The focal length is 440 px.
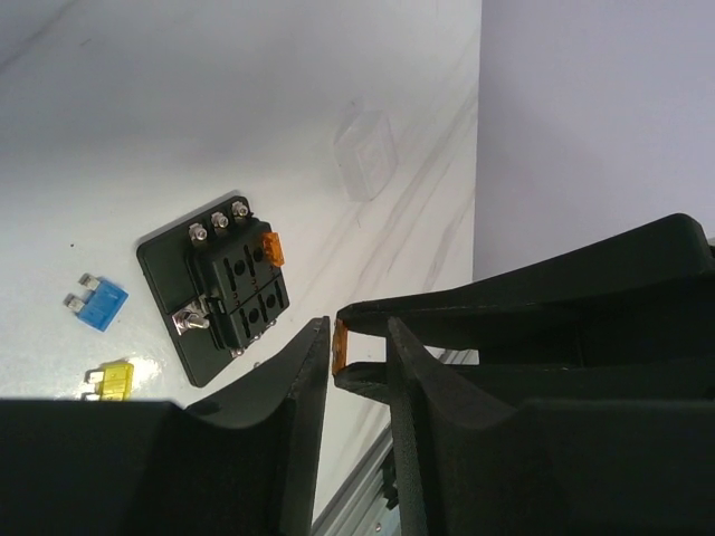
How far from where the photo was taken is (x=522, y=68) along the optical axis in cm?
61.5

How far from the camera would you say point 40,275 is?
0.16 metres

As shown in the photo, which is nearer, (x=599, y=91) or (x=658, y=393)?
(x=658, y=393)

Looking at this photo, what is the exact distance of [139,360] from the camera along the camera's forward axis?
0.668ft

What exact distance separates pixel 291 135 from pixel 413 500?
250 millimetres

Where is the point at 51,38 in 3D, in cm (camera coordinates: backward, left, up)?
(-15.6, 11.0, 8.4)

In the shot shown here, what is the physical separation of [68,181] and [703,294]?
22.7cm

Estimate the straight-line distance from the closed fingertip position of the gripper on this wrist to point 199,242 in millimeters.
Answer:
104

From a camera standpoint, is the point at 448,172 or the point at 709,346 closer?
the point at 709,346

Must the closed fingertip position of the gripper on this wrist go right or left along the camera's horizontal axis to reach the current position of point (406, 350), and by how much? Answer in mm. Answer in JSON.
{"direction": "right", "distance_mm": 18}

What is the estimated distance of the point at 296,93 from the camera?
0.907 feet

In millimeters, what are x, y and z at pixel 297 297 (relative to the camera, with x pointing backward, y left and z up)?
(-305, 42, -19)

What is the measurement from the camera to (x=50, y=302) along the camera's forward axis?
0.17 meters

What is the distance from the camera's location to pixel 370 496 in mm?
466

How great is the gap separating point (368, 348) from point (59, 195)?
0.30 meters

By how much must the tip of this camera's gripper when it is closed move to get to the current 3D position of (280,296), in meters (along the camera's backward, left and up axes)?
(-0.108, 0.039, 0.002)

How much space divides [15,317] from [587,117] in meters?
0.67

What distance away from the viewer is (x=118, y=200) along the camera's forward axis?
0.608ft

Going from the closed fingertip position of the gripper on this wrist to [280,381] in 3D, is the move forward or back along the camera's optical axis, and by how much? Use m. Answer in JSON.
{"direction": "back", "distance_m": 0.060}

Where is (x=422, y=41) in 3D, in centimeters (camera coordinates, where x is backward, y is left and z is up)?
(-43.1, -6.5, 22.6)

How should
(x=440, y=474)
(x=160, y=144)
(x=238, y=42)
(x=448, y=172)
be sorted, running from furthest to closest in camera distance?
(x=448, y=172) > (x=238, y=42) > (x=160, y=144) > (x=440, y=474)

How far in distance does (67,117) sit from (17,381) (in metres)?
0.10

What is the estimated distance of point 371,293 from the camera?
40.3cm

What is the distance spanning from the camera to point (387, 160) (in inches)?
13.76

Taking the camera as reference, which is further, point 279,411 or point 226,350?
point 226,350

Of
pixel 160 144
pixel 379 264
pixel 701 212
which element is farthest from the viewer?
pixel 701 212

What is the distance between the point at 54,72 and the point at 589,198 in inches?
25.87
